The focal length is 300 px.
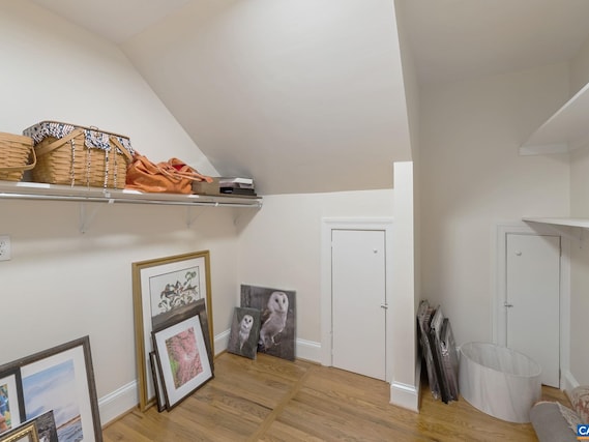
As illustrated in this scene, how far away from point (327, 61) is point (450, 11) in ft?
2.49

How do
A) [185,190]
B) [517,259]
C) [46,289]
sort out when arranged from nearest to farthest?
[46,289] < [185,190] < [517,259]

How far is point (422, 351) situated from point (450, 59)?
219 cm

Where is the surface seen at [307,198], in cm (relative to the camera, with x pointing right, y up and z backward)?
(12, 20, -267)

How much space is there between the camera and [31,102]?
1498 mm

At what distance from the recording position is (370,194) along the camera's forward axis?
2.43m

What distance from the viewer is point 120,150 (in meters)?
1.55

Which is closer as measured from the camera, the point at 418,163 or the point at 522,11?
the point at 522,11

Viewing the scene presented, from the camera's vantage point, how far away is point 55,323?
5.16 feet

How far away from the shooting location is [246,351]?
8.72 feet

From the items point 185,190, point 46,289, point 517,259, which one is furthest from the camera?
point 517,259

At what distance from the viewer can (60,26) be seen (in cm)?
162

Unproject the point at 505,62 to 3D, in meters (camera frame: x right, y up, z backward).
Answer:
(1.56, 1.18, -2.27)

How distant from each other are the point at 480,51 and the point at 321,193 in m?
1.50

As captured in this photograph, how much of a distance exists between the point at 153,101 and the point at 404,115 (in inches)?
69.4

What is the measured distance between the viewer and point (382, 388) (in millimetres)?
2267

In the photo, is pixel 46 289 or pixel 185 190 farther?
pixel 185 190

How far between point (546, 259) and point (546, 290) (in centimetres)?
24

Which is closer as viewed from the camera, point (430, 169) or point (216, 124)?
point (216, 124)

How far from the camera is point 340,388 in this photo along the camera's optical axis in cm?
225

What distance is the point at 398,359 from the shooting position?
2.12 metres

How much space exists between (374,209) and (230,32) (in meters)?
1.60

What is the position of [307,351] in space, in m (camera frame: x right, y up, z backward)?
(0.12, -1.17, -2.66)
